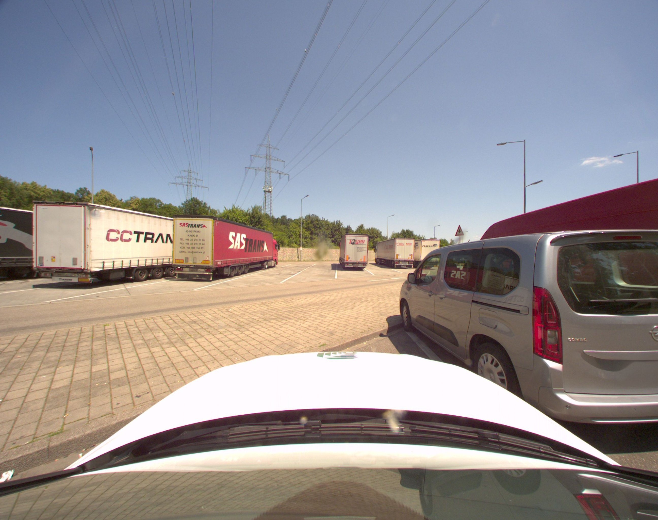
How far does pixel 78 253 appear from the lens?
11.5 meters

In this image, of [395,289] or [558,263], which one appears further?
[395,289]

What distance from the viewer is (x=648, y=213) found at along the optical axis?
10.4ft

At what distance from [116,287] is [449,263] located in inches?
619

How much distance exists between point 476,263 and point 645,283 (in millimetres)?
1472

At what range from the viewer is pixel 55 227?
11.4 m

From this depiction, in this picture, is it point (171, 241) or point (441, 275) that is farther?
point (171, 241)

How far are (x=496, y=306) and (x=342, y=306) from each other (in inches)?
195

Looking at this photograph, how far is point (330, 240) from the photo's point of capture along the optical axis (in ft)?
194

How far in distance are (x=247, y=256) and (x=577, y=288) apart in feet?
67.6

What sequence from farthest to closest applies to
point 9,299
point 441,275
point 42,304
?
point 9,299 → point 42,304 → point 441,275

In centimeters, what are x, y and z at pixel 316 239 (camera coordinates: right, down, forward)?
(-383, -418, 5433)

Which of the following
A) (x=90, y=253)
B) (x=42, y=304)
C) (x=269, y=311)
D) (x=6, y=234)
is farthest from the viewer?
(x=6, y=234)

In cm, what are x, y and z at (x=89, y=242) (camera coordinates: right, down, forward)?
(-1142, -74, 1152)

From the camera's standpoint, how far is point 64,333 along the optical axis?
4.47 meters

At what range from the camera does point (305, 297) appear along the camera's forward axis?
8491mm

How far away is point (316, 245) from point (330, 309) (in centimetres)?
4845

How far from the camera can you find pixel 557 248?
2.11 meters

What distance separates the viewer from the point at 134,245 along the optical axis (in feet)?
46.0

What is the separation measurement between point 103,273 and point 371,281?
581 inches

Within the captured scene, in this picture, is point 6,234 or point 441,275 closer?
point 441,275

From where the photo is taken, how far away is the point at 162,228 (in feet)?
53.1

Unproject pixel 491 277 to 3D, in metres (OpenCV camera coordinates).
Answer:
(1.77, 0.21, 2.76)
